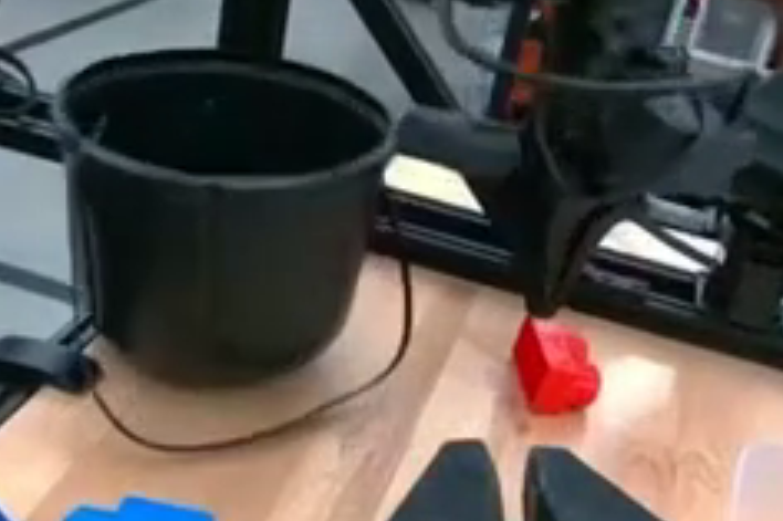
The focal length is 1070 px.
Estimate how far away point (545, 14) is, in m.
0.492
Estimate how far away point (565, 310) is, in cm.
72.1
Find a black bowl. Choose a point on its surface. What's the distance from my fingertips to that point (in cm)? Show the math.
Where the fingertips would meet: at (520, 487), depth ≈ 10.9 cm
Black bowl: at (230, 210), depth ≈ 48.7 cm
Forward = object depth - fingertip depth = 48.7 - 10.9 = 37.8 cm
Right of the fingertips ≈ -9.5 cm
Down from the fingertips ≈ -6.1 cm
Distance = sqrt(forward^2 + right^2 + down^2) = sqrt(37.8^2 + (-9.5)^2 + (-6.1)^2) = 39.4 cm
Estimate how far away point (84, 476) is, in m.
0.489
